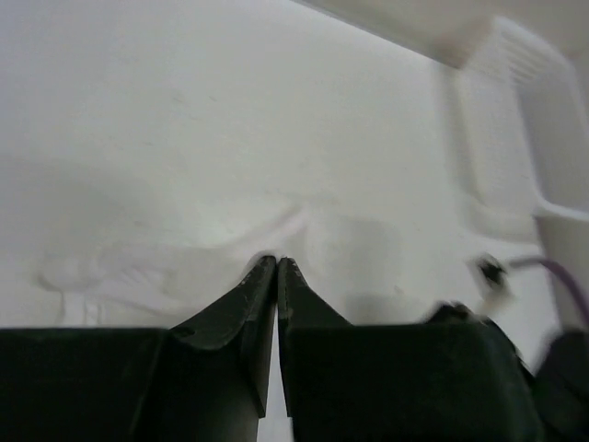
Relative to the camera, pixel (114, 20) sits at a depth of 38.6 centimetres.
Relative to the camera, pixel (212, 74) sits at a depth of 42.7 centimetres.
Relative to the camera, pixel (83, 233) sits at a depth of 32.4 centimetres.
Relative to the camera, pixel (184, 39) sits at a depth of 42.1 centimetres.
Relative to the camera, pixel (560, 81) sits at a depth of 70.0 centimetres.
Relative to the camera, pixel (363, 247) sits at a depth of 46.9 centimetres.
